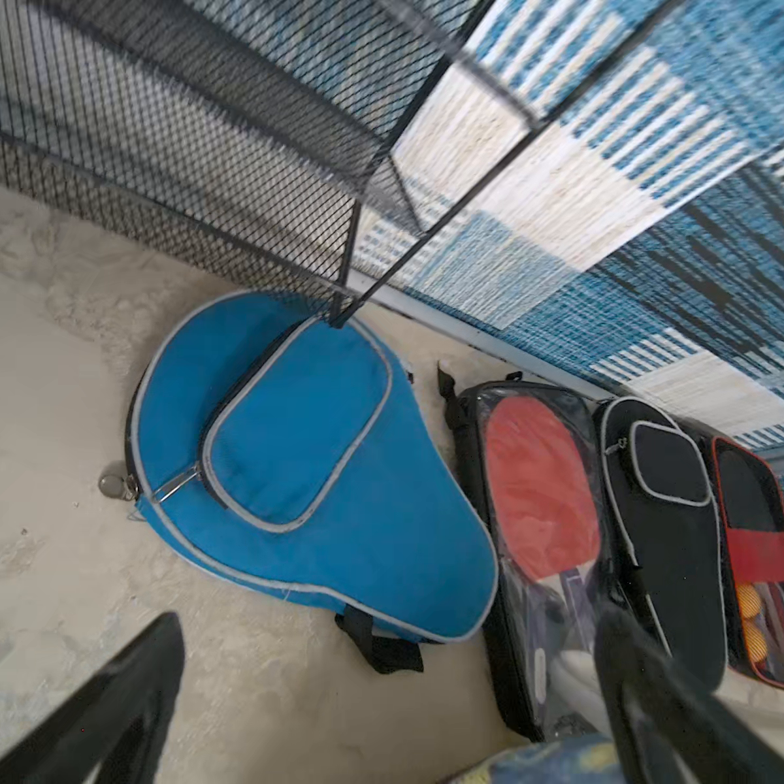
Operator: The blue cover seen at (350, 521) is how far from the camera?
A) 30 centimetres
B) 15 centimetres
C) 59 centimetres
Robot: A
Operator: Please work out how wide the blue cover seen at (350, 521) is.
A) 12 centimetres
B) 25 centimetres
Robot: B
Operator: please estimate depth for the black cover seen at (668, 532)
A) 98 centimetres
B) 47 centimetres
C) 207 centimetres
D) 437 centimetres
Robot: B
